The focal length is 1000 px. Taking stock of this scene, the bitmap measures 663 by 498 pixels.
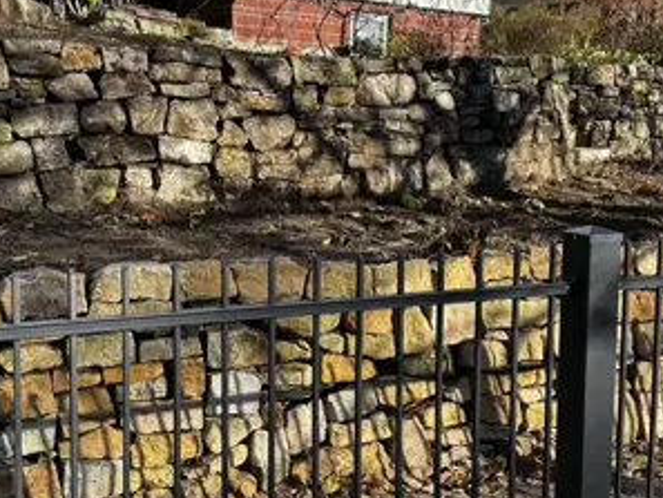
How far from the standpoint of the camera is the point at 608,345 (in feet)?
9.31

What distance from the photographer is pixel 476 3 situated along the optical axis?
11.0 meters

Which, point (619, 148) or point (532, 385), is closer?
point (532, 385)

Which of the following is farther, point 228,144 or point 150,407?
point 228,144

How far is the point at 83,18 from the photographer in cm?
690

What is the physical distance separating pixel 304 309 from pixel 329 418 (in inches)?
71.6

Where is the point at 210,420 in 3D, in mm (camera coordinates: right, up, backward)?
(-482, -684, -3996)

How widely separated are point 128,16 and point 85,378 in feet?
12.9

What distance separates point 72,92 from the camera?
5691 mm

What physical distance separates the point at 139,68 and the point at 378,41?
421 cm

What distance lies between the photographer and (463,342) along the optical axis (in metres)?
4.55

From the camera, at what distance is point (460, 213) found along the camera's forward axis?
6526 mm

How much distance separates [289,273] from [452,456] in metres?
1.25

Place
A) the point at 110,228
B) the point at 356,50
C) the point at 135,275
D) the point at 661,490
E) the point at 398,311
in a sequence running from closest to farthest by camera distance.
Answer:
the point at 398,311 < the point at 135,275 < the point at 661,490 < the point at 110,228 < the point at 356,50

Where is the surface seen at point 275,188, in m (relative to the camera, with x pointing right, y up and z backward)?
(-0.36, 0.39, -6.43)

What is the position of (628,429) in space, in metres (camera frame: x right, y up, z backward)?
(1.44, -0.88, -4.98)

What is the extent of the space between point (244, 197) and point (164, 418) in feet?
8.39

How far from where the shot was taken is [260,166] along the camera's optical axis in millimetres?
6399

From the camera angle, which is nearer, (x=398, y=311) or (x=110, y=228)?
(x=398, y=311)

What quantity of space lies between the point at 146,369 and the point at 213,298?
0.38 metres

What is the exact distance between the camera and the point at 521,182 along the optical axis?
7.67 m

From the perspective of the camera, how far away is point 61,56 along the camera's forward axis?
5673mm

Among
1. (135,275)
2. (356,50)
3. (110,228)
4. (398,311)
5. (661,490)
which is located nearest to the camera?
(398,311)
